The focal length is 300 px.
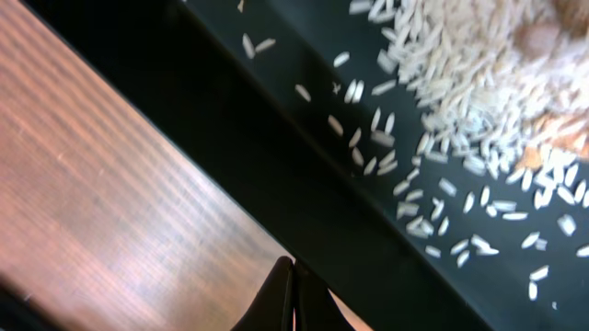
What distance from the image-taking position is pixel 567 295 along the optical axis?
0.373 feet

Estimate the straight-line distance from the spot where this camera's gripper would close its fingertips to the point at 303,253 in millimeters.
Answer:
8

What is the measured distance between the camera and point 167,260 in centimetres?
15.1

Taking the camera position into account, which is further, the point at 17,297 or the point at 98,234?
the point at 17,297

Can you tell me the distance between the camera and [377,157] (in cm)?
10.9

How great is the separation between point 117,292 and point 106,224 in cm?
5.1

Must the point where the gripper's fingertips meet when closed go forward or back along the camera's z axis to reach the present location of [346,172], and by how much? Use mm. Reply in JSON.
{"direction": "forward", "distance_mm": 19}

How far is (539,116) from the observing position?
9.2 centimetres

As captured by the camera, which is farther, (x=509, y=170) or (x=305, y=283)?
(x=509, y=170)

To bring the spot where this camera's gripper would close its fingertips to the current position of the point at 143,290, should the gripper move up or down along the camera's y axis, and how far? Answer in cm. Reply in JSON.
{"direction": "down", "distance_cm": 3.5}

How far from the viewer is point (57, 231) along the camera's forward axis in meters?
0.160

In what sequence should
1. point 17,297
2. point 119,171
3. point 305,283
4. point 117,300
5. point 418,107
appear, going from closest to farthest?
point 305,283 → point 418,107 → point 119,171 → point 117,300 → point 17,297

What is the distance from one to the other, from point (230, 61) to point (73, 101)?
0.070m

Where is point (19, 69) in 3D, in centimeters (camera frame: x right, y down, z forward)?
(-11.2, -3.9, 12.0)

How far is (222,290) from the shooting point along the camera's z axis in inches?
5.96

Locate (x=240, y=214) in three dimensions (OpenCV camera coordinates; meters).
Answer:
(-0.024, 0.020, 0.127)

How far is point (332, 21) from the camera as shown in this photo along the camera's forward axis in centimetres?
9.4

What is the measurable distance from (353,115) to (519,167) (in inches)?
2.29

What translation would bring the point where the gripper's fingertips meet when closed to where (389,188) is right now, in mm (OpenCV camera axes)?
(36, -25, 18)

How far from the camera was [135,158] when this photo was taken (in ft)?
0.416

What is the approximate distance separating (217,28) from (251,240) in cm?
8.6

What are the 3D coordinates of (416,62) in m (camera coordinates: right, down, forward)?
(0.038, -0.033, 0.093)

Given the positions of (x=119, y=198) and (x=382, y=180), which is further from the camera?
(x=119, y=198)

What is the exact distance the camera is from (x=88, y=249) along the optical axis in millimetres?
161

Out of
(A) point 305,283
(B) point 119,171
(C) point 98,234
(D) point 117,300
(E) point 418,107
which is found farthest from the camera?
(D) point 117,300

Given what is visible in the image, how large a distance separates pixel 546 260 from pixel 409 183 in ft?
0.193

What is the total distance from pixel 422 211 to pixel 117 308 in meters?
0.183
